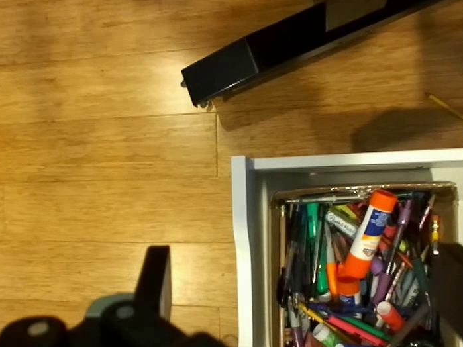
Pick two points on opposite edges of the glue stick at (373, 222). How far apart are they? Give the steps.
True size ≈ 10.6 cm
Endpoints: (351, 277), (387, 192)
Size in the image = √((387 - 351)² + (277 - 192)²) = 92 px
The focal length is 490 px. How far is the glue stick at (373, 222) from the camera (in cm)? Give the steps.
Depth = focal length · true size / size in the image = 490 · 10.6 / 92 = 56.5 cm
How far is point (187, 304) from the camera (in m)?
1.071
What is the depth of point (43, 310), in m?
1.159
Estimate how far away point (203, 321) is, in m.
1.062
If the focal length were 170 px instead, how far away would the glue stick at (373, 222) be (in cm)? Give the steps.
Depth = focal length · true size / size in the image = 170 · 10.6 / 92 = 19.6 cm
